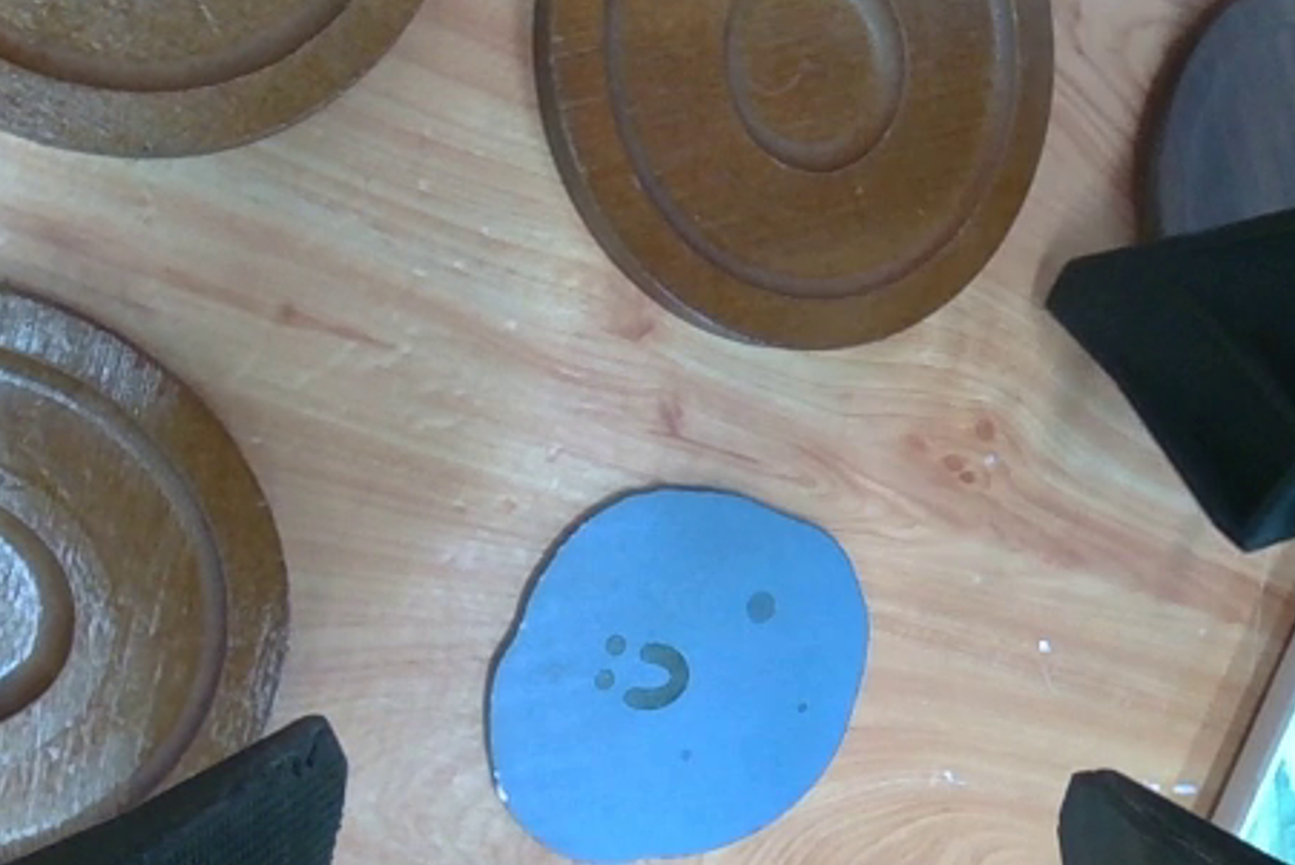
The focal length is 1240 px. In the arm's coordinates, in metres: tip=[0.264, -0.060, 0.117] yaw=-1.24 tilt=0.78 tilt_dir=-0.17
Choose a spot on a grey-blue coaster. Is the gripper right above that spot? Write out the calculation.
Grey-blue coaster: pixel (687, 648)
Spot straight below the gripper: (476, 605)
Gap right in the picture ≈ 0.044 m
Gap up in the picture ≈ -0.012 m
Picture right, in the arm's axes = (cos(yaw), sin(yaw)) = (cos(-1.24), sin(-1.24)) = (0.325, -0.946)
Picture up, in the arm's axes = (-sin(yaw), cos(yaw)) = (0.946, 0.325)
Move = gap right * picture right + gap up * picture up = 0.044 * (0.325, -0.946) + (-0.012) * (0.946, 0.325) = (0.003, -0.046) m
Goal = tip + move = (0.264, -0.060) + (0.003, -0.046) = (0.267, -0.106) m
Distance to move = sqrt(0.003^2 + (-0.046)^2) = 0.046 m
Lined up (within 0.02 m)? 0.046 >= 0.02, so no
